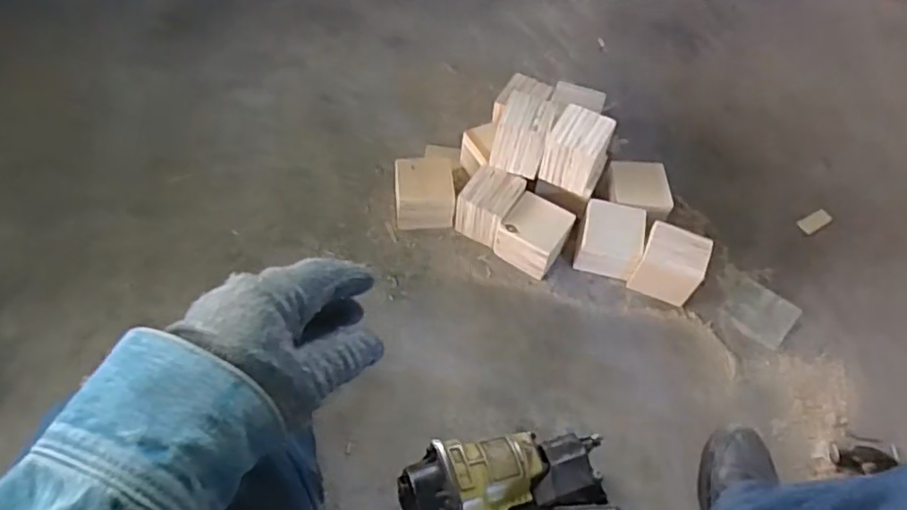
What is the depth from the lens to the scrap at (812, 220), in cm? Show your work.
Edge pixels: (801, 230), (828, 212)
True size across the view ≈ 5.8 cm
Apparent size = sqrt((828 - 801)^2 + (230 - 212)^2) = 32 px
Focal length ≈ 620 px
Distance from the camera = focal length * true size / apparent size = 620 * 5.8 / 32 = 112.4 cm
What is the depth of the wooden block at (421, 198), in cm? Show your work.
Edge pixels: (424, 157), (424, 229)
True size across the view ≈ 12.4 cm
Apparent size = 229 - 157 = 72 px
Distance from the camera = focal length * true size / apparent size = 620 * 12.4 / 72 = 106.8 cm
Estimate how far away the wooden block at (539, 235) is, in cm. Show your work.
Edge pixels: (552, 202), (514, 267)
True size across the view ≈ 12.4 cm
Apparent size = sqrt((552 - 514)^2 + (267 - 202)^2) = 75 px
Distance from the camera = focal length * true size / apparent size = 620 * 12.4 / 75 = 102.5 cm
